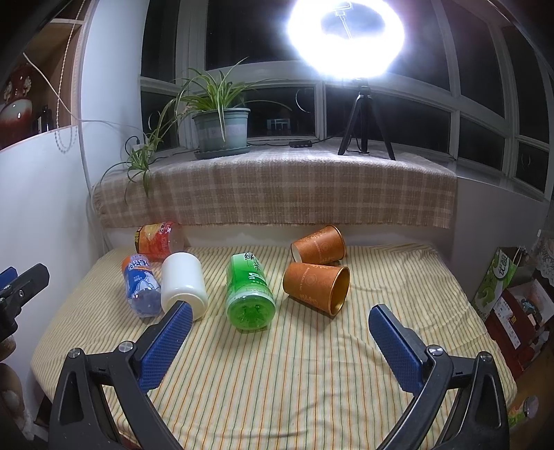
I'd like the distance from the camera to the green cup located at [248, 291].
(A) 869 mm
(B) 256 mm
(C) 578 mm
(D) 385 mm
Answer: (B)
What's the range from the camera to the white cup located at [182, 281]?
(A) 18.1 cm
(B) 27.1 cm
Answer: (B)
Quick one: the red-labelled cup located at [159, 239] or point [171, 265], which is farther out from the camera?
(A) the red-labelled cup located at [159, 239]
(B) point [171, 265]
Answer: (A)
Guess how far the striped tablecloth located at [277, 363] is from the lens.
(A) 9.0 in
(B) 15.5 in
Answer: (A)
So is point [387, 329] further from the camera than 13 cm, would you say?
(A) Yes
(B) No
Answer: (B)
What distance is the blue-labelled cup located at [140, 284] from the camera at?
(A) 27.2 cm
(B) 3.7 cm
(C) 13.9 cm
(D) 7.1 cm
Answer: (A)
